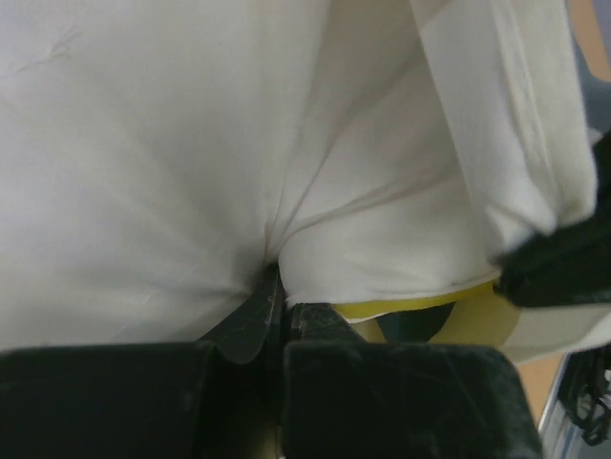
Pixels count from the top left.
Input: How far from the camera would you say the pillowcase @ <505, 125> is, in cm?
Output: 12.2 cm
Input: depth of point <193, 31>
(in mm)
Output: 136 mm
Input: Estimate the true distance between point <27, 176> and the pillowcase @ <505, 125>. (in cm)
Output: 15.5 cm
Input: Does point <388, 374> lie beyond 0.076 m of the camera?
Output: nope
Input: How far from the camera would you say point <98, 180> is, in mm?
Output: 126 mm
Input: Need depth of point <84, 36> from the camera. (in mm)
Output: 123 mm
